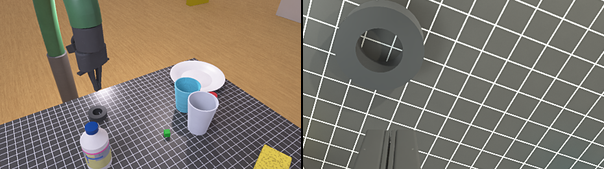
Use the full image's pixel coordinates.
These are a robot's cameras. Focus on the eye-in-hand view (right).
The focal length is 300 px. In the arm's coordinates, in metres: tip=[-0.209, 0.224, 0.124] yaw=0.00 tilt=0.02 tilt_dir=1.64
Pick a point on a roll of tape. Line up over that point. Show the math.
Roll of tape: at (372, 68)
Going straight down, the gripper lands at: (401, 47)
Offset right in the image ≈ -0.020 m
Offset up in the image ≈ -0.009 m
Image right, in the arm's axes = (cos(yaw), sin(yaw)) = (cos(0.00), sin(0.00)) = (1.000, 0.000)
Image up, in the arm's axes = (-sin(yaw), cos(yaw)) = (0.000, 1.000)
Move = offset right * image right + offset up * image up = -0.020 * (1.000, 0.000) + (-0.009) * (0.000, 1.000) = (-0.020, -0.009) m
New position = tip + move = (-0.209, 0.224) + (-0.020, -0.009) = (-0.229, 0.215) m
Length of the move = sqrt((-0.020)^2 + (-0.009)^2) = 0.022 m
Already lined up (within 0.02 m)? 0.022 >= 0.02, so no
